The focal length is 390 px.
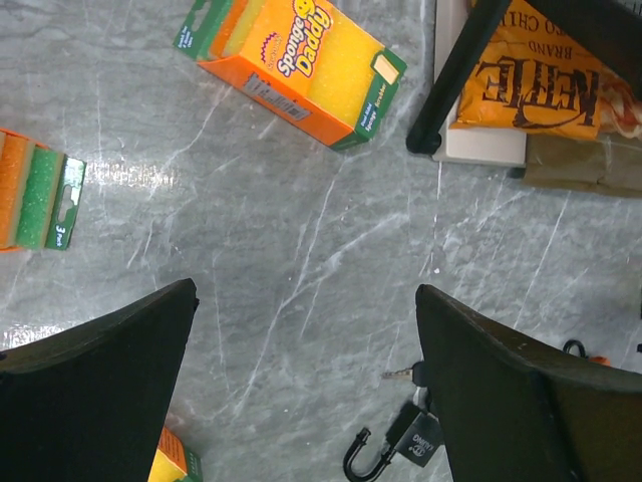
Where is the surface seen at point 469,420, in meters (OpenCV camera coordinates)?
(0.036, 0.043, 0.094)

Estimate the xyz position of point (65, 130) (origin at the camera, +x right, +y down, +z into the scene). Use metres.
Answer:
(-0.186, -0.083, 0.285)

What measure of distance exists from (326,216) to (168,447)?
23.1 centimetres

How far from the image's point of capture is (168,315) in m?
0.122

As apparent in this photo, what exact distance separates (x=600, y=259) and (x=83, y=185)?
60.3 cm

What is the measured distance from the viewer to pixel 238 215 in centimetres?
33.8

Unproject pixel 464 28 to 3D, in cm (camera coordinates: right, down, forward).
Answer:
(11.7, -17.3, 31.3)

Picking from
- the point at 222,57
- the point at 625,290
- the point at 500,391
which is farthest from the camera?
the point at 625,290

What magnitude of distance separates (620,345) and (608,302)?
0.074 m

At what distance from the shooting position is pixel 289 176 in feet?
1.153

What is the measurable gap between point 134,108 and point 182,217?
3.54 inches

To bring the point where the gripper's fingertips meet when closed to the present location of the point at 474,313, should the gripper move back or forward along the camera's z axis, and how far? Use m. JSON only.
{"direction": "back", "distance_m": 0.038}

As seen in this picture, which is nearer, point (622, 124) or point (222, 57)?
point (222, 57)

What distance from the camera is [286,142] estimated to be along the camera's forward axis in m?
0.348

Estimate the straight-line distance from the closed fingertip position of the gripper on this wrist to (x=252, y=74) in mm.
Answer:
197

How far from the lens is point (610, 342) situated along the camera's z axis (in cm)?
54.5

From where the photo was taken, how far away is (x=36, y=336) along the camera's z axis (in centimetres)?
28.9

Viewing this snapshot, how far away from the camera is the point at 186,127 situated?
0.315 meters

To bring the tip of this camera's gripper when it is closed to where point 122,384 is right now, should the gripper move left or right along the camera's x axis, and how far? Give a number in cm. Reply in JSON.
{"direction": "left", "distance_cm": 4.2}

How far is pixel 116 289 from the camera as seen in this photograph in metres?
0.307

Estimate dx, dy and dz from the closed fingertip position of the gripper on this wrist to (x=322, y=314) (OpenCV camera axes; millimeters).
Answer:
(9, 50, 226)

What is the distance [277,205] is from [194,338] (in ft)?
0.443

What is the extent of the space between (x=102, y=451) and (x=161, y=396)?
0.101ft

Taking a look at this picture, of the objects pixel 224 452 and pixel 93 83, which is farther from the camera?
pixel 224 452

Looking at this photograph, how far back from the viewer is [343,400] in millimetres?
392

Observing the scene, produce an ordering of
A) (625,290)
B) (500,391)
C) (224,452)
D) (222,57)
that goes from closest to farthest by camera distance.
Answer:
1. (500,391)
2. (222,57)
3. (224,452)
4. (625,290)

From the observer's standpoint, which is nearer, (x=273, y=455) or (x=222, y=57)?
(x=222, y=57)
